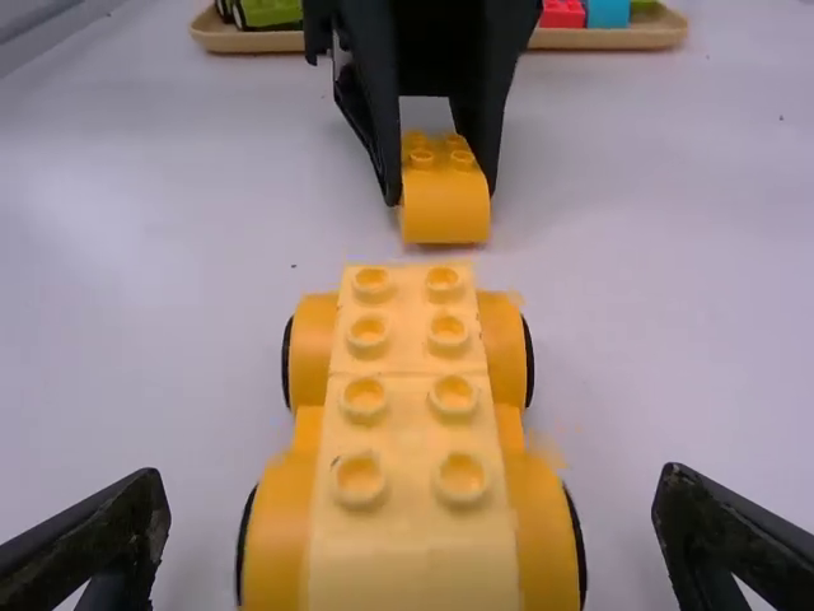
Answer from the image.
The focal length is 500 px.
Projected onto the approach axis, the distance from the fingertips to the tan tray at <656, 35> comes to 34 cm.
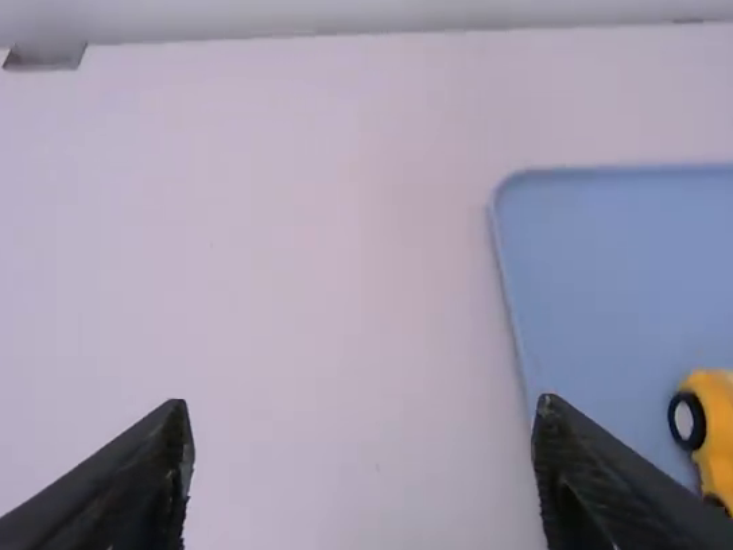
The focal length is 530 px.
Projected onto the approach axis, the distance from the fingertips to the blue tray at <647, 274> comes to 21 cm.
